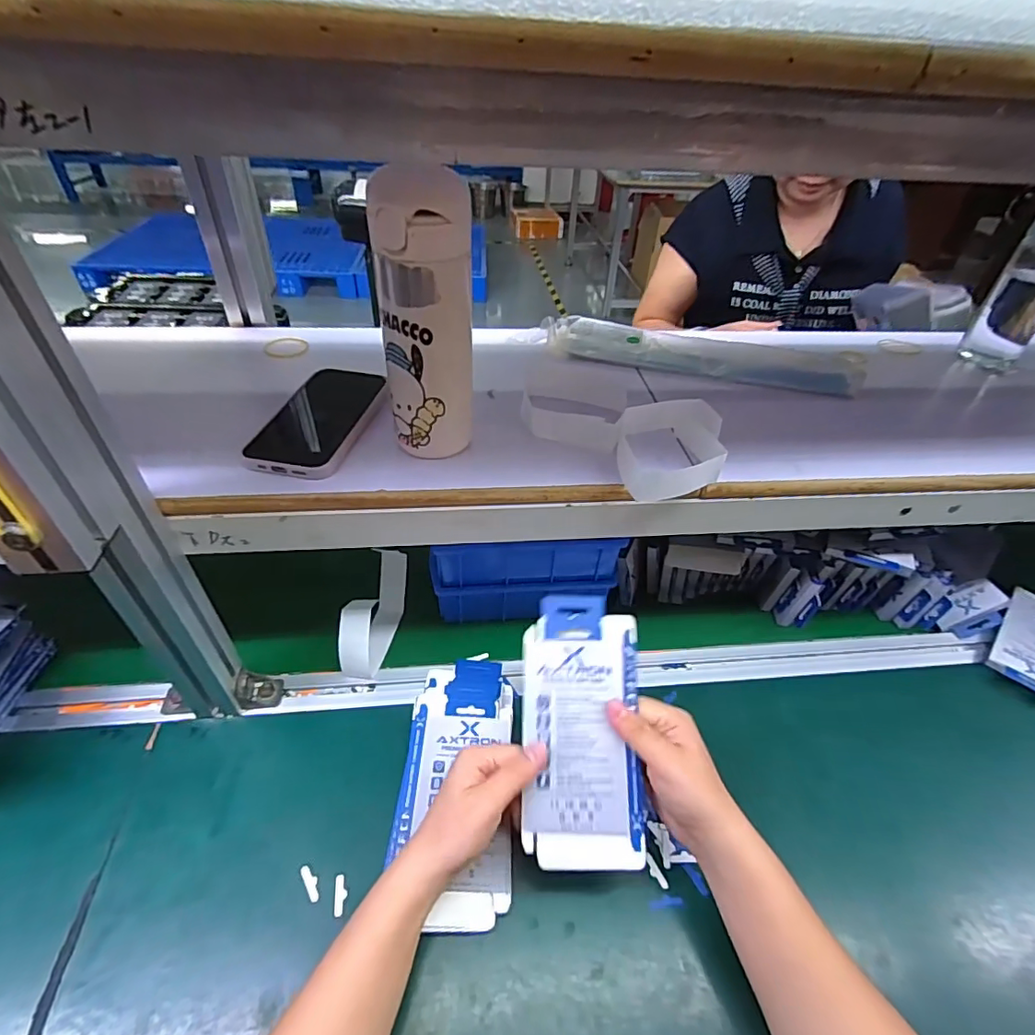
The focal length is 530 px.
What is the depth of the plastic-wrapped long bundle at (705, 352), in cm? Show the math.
Opposite edges: (546, 334), (864, 379)
Real size: about 35.1 cm
Size in the image = sqrt((864 - 546)^2 + (379 - 334)^2) = 321 px
Distance from the camera = focal length * real size / size in the image = 530 * 35.1 / 321 = 58.0 cm
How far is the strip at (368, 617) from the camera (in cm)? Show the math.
Opposite edges: (397, 550), (346, 677)
Real size: about 14.5 cm
Size in the image = sqrt((397 - 346)^2 + (677 - 550)^2) = 137 px
Distance from the camera = focal length * real size / size in the image = 530 * 14.5 / 137 = 56.1 cm
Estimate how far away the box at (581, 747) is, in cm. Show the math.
Opposite edges: (576, 595), (584, 871)
Real size: about 21.0 cm
Size in the image = sqrt((584 - 576)^2 + (871 - 595)^2) = 276 px
Distance from the camera = focal length * real size / size in the image = 530 * 21.0 / 276 = 40.3 cm
